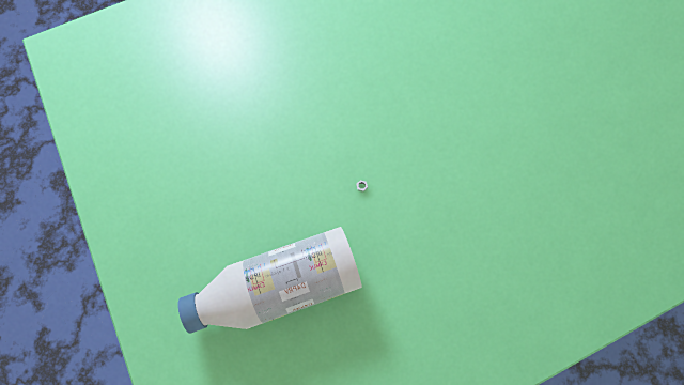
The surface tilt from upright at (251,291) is 83 deg.
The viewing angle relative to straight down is 17 deg.
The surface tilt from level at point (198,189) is 0 deg.
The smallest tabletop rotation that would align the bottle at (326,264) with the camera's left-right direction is 19 deg.
